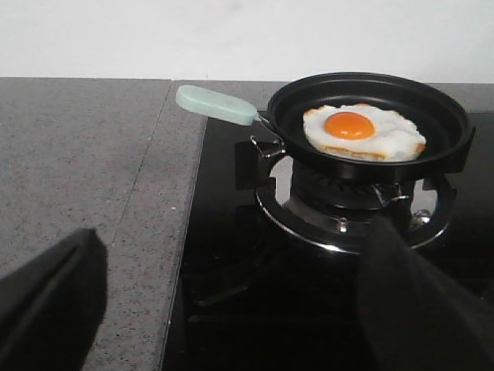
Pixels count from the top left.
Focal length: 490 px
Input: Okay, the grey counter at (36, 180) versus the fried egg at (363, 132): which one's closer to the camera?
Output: Looking at the grey counter at (36, 180) and the fried egg at (363, 132), what sits nearer the lens is the fried egg.
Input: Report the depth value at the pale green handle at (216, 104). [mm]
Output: In this image, the depth of the pale green handle at (216, 104) is roughly 373 millimetres.
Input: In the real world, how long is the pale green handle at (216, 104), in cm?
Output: Lengthwise, the pale green handle at (216, 104) comes in at around 6.7 centimetres.
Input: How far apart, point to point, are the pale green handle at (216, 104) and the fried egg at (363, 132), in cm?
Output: The actual distance between the pale green handle at (216, 104) and the fried egg at (363, 132) is close to 12.8 centimetres.
